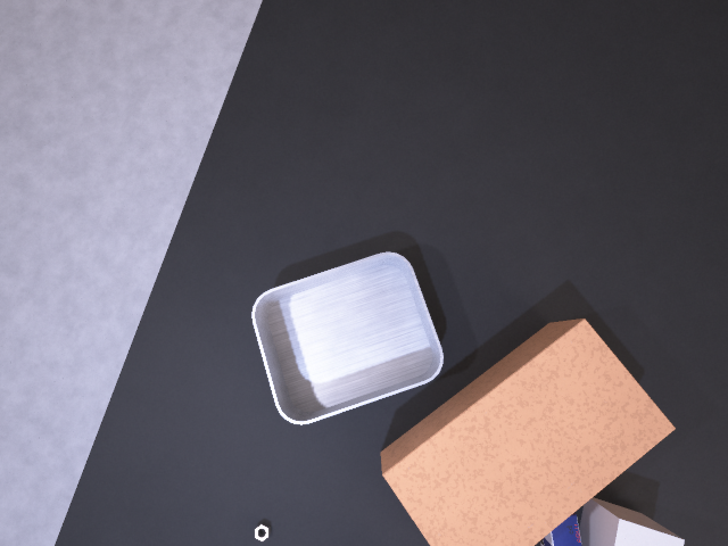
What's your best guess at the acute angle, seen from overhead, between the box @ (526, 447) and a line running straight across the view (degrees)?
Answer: 36
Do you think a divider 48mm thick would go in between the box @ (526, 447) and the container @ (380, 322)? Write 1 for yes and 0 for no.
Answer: 0
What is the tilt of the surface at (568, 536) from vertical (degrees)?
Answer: 90
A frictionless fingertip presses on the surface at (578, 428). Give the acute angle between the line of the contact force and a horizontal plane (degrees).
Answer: 90
